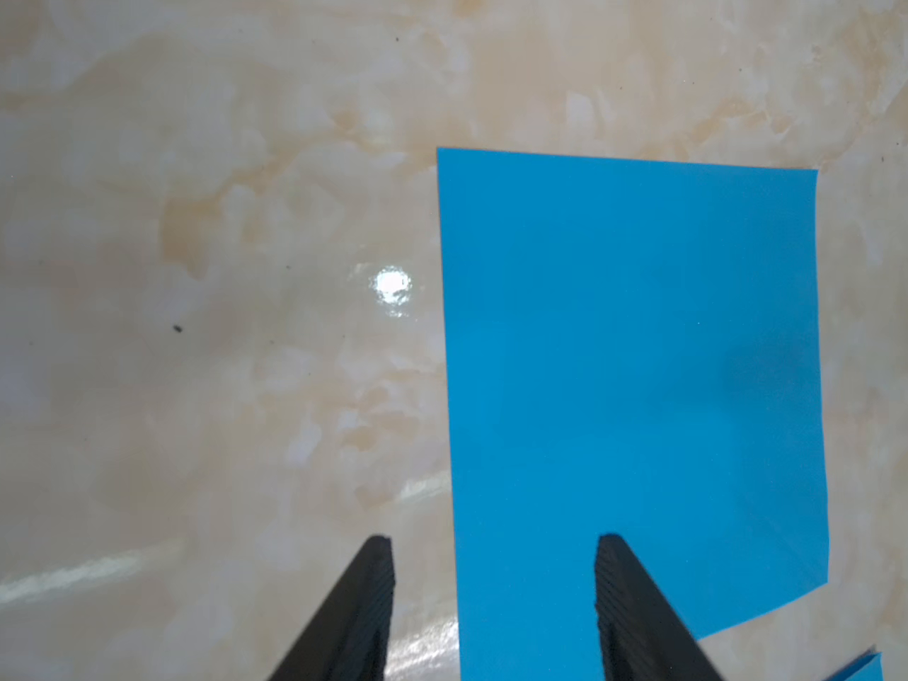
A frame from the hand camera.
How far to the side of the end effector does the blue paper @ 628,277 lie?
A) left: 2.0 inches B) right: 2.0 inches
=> B
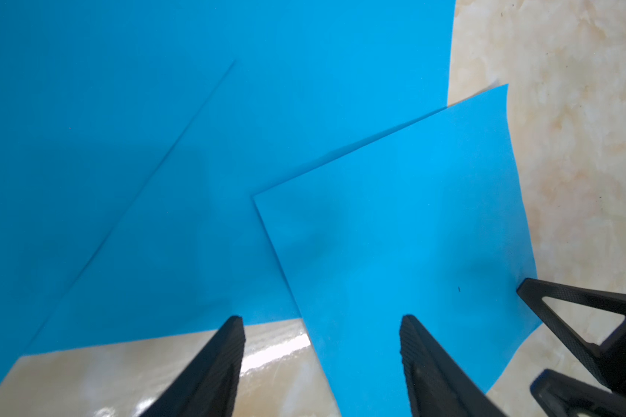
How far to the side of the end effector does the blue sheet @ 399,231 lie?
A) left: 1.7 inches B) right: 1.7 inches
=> B
